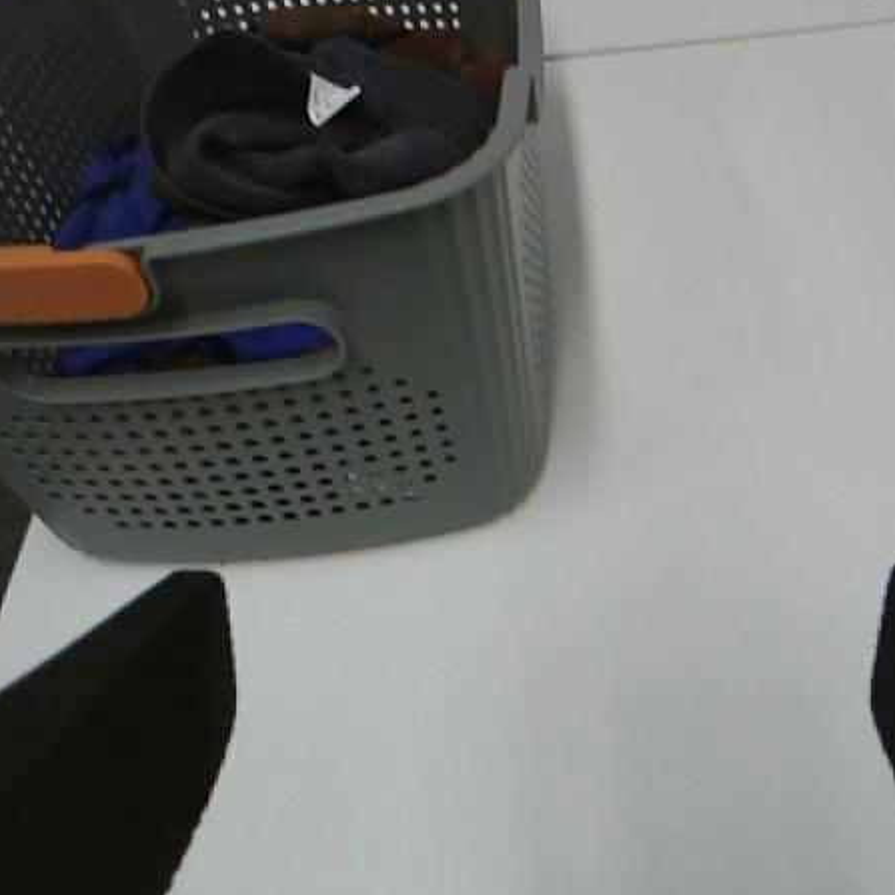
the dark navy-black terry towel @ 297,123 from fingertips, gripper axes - Left 11.9 cm, up 1.8 cm, forward 39.4 cm.
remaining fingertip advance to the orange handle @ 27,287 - 19.4 cm.
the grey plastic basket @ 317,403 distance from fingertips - 26.6 cm.
